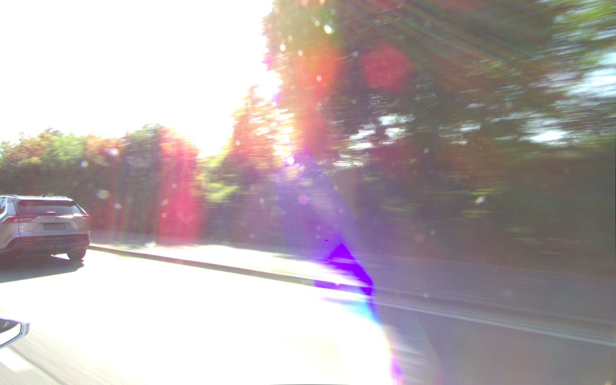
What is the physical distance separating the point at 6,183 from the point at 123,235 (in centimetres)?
1769

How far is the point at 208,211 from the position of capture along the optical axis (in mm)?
11700

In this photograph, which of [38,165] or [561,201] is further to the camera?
[38,165]

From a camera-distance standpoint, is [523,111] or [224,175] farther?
[224,175]

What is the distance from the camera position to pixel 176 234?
40.4 ft

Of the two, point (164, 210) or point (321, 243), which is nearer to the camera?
point (321, 243)

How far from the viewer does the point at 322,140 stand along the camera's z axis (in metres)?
10.5

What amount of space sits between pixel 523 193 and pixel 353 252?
408 centimetres

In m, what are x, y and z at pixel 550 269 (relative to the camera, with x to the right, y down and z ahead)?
(4.89, 1.38, 6.37)

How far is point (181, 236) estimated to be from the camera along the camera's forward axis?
39.4ft

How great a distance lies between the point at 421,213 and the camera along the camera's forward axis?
10224 millimetres

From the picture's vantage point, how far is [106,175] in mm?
15945

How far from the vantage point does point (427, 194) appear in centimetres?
823

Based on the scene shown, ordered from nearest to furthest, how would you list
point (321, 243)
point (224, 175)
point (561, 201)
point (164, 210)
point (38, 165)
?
point (561, 201) < point (321, 243) < point (164, 210) < point (224, 175) < point (38, 165)

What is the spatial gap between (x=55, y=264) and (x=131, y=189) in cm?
769

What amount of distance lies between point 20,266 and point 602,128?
14114mm

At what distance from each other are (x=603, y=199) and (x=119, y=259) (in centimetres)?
1175

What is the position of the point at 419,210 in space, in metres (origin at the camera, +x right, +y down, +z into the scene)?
(3.61, 0.40, 10.28)

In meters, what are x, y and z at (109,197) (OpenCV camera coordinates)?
(-9.48, -0.03, 15.01)

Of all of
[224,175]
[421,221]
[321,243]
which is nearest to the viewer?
[321,243]

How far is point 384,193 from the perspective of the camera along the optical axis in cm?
932

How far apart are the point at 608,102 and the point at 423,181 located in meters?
4.98

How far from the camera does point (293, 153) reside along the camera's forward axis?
31.0 feet
